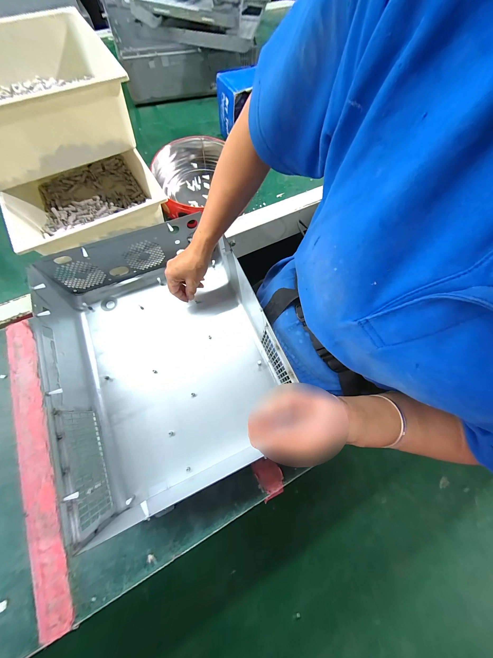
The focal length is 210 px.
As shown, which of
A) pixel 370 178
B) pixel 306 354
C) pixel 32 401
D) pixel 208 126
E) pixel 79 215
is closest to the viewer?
pixel 370 178

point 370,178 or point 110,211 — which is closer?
point 370,178

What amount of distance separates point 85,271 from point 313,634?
1.432 metres

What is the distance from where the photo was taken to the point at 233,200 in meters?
0.323

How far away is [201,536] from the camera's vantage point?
0.325 m

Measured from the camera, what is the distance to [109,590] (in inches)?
11.67

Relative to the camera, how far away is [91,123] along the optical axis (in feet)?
1.250

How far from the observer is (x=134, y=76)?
0.605 meters

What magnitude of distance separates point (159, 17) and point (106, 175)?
0.422 m

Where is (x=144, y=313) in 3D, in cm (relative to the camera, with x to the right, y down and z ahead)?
(-21.6, -3.2, 44.7)

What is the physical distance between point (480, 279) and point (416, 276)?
0.100 feet

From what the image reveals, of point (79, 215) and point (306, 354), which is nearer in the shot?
point (306, 354)

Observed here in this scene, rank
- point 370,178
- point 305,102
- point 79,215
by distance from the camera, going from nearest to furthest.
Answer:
point 370,178, point 305,102, point 79,215

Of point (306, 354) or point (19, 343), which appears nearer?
point (306, 354)

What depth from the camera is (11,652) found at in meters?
0.267

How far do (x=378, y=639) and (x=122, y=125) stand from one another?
1.808 meters

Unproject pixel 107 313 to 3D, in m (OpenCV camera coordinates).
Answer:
(-0.288, -0.032, 0.439)

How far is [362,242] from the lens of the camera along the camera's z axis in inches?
6.11

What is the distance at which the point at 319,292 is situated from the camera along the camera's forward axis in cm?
21.3

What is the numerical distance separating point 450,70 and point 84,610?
0.629 m

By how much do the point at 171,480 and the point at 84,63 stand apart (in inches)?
34.31

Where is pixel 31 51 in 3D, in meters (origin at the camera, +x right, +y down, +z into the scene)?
(-0.425, -0.547, 0.418)

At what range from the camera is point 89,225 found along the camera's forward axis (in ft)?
1.273
